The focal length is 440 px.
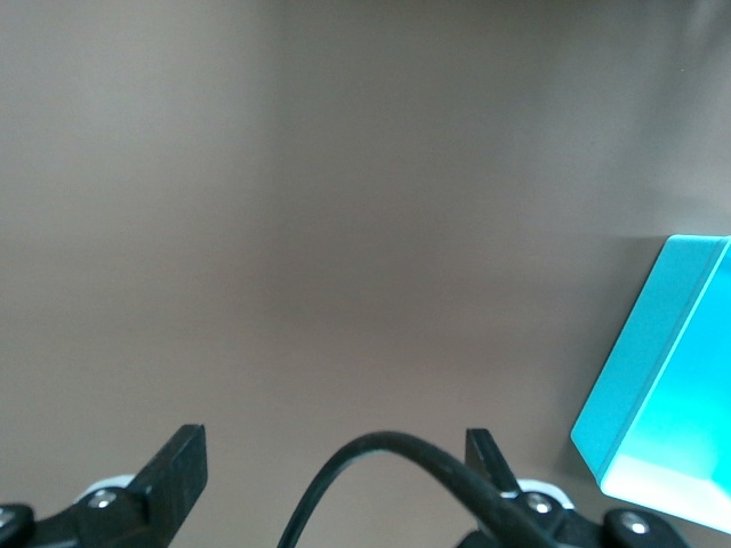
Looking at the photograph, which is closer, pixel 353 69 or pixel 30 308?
pixel 353 69

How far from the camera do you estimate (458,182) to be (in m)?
0.509

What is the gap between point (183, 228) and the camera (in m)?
0.519

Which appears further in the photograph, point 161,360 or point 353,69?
point 161,360

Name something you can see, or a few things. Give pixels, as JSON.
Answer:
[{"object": "black cable", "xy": [390, 441]}, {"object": "blue box", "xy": [663, 388]}]

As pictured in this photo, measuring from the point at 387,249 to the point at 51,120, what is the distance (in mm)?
406

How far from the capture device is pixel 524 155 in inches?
19.82

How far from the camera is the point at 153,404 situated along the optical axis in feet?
1.867

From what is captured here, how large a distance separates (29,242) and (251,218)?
0.270 metres

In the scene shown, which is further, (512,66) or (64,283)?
(64,283)

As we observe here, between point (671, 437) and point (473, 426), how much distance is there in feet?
0.901

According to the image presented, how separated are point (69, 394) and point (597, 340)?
68.0 centimetres

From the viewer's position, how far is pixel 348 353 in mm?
553

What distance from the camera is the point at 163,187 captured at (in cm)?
50.9

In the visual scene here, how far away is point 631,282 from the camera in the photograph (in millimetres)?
537

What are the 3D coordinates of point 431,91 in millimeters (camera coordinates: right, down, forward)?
(69, -203, 487)

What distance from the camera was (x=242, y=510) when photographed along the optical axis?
0.603 meters

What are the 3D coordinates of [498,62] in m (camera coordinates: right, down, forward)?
(0.142, -0.234, 0.481)
